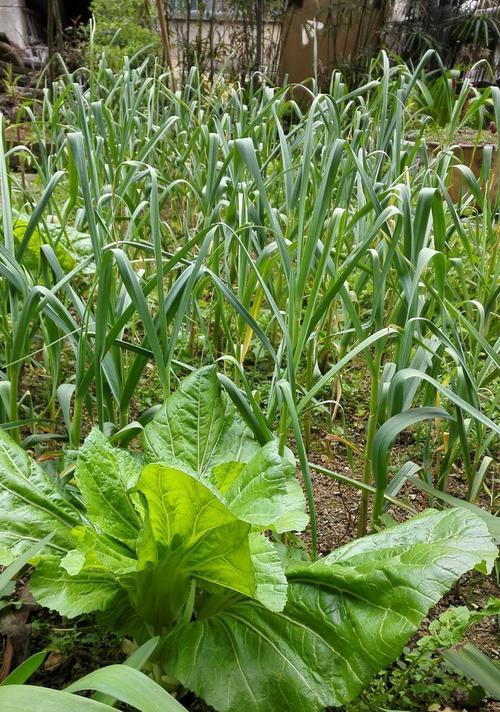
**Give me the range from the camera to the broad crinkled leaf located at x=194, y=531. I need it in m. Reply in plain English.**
The broad crinkled leaf located at x=194, y=531 sits about 0.89 meters away.

